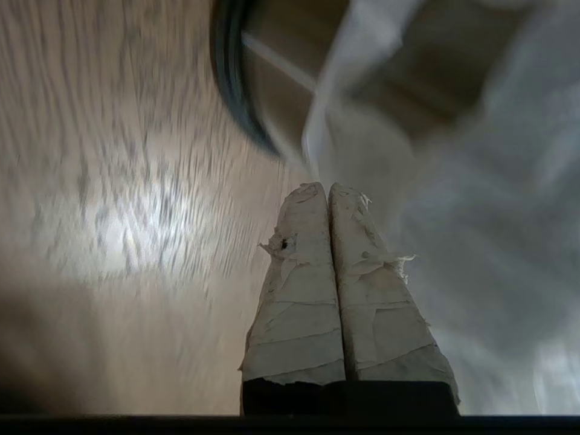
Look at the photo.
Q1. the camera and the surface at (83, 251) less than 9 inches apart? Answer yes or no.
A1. no

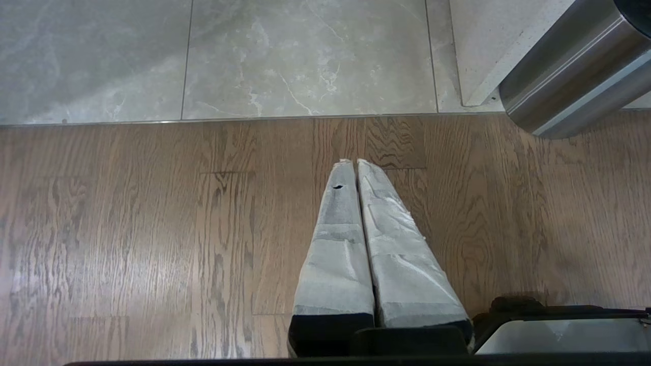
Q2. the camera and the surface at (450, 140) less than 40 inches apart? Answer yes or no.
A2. yes

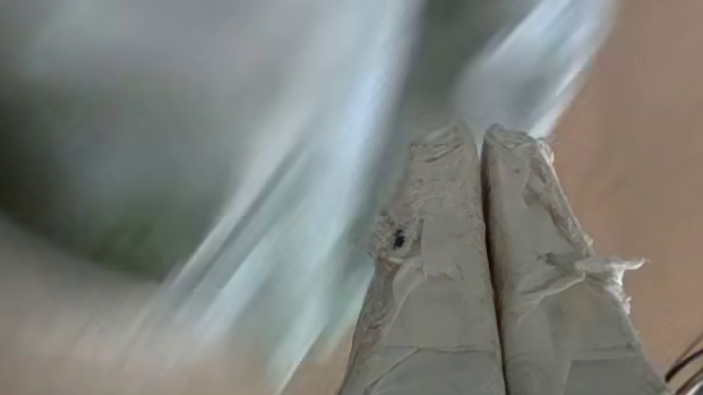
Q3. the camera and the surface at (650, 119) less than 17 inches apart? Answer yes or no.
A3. no

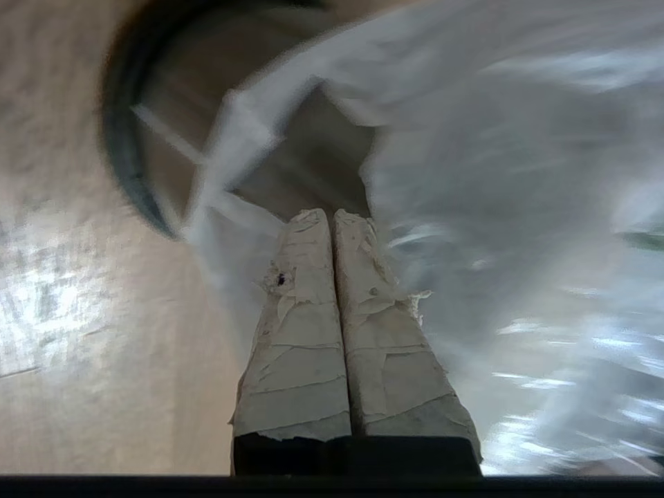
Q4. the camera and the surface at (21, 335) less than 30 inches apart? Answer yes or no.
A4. yes

